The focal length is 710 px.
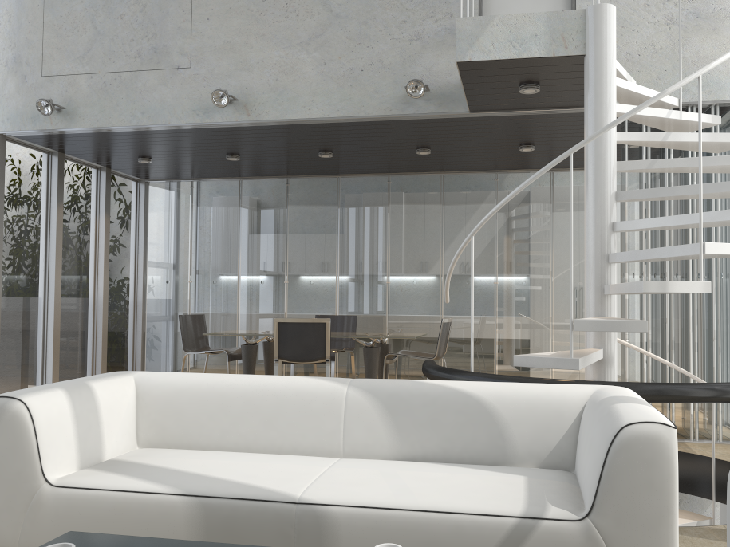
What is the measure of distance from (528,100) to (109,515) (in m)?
4.36

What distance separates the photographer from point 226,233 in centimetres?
937

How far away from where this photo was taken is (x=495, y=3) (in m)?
6.02

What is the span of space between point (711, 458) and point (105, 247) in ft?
22.8

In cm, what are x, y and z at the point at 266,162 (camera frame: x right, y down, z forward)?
(-115, -129, 826)

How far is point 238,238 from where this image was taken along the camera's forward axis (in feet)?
30.6

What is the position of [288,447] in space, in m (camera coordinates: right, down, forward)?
(-0.35, 0.80, 3.26)

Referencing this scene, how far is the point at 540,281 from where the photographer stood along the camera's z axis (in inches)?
334

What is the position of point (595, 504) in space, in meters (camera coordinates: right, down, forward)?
(0.76, 0.76, 2.32)

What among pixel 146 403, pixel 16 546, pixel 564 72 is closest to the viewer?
pixel 16 546

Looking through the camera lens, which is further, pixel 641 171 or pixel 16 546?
pixel 641 171

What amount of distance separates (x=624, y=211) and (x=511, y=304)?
2859mm

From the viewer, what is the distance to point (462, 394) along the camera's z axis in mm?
3156

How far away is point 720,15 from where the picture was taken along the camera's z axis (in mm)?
5568

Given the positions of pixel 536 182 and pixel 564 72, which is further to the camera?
pixel 536 182

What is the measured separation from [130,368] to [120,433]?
6515mm

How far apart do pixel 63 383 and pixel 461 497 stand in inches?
70.8

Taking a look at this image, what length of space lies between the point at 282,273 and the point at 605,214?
17.6ft

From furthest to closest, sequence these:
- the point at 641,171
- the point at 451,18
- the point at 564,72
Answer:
the point at 451,18, the point at 564,72, the point at 641,171

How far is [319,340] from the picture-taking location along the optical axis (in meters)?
6.81

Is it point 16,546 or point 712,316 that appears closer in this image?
point 16,546

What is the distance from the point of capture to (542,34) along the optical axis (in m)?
4.63

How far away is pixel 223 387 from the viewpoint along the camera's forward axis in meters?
3.39
